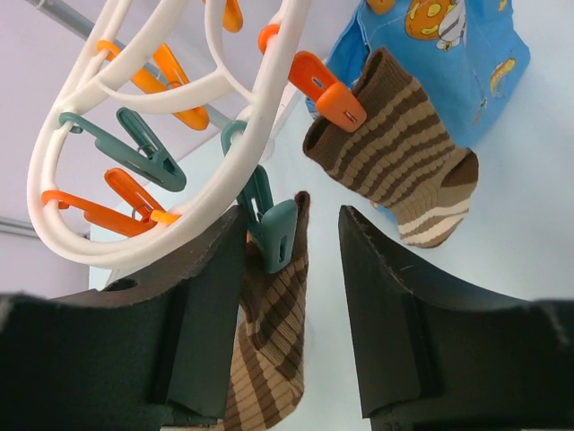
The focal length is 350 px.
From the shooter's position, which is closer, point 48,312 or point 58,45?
point 48,312

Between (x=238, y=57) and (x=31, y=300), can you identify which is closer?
(x=31, y=300)

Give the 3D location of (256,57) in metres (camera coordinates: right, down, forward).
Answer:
(-0.058, -0.278, 0.558)

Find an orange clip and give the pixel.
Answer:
[327, 93]

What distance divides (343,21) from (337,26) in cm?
1.0

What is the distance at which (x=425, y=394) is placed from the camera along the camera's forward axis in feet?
0.247

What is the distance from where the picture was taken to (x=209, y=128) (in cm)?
63.8

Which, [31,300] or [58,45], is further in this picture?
[58,45]

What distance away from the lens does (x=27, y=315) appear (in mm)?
38

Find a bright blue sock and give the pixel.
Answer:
[448, 55]

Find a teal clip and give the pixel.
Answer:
[278,233]

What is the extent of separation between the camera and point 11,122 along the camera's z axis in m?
0.533

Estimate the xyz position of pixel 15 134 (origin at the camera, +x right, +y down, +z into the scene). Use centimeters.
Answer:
(-44.3, -15.5, 54.8)

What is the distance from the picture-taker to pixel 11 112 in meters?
0.520

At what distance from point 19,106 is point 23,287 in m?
0.552

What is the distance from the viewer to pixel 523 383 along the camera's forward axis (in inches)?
1.85

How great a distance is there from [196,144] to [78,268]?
1.584 feet

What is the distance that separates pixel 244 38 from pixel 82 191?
427mm

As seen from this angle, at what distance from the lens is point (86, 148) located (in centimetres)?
60.1

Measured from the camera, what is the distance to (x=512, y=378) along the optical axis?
49 mm
